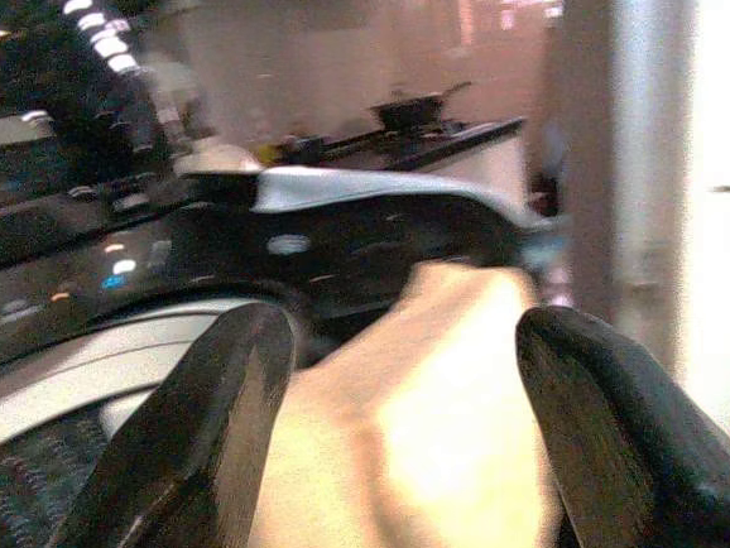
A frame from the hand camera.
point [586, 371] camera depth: 7.3 cm
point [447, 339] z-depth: 23.5 cm
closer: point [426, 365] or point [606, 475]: point [606, 475]
